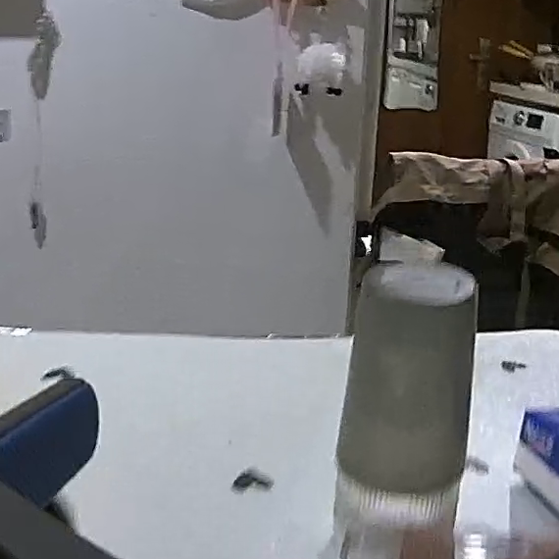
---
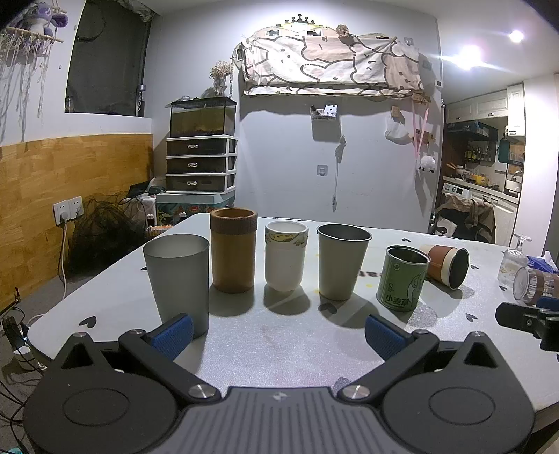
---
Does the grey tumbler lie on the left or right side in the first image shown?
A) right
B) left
A
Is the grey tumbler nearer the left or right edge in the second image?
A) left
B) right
A
